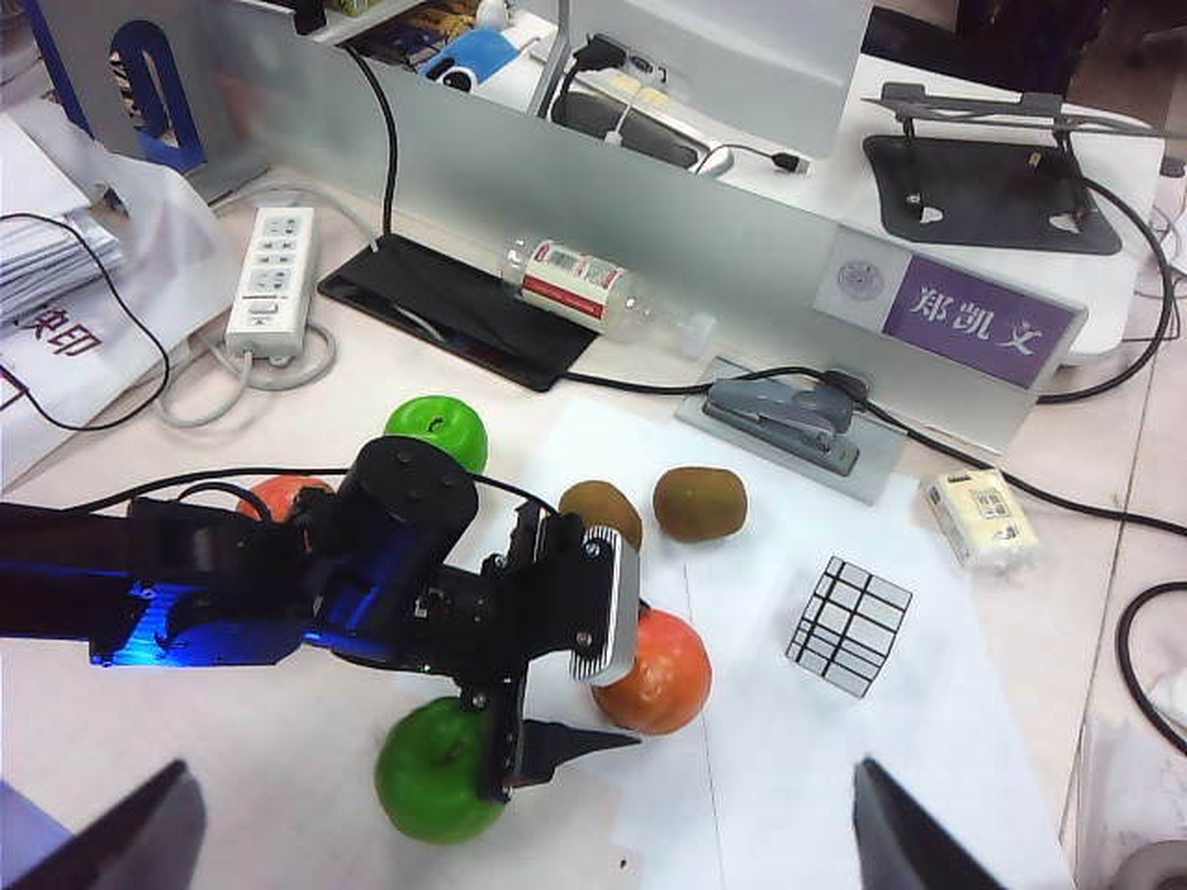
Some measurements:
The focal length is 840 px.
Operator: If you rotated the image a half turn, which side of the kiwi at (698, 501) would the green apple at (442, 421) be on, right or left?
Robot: right
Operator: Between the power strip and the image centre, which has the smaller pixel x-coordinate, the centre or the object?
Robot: the object
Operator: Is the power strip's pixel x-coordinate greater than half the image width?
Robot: no
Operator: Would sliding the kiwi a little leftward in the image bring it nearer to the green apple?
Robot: yes
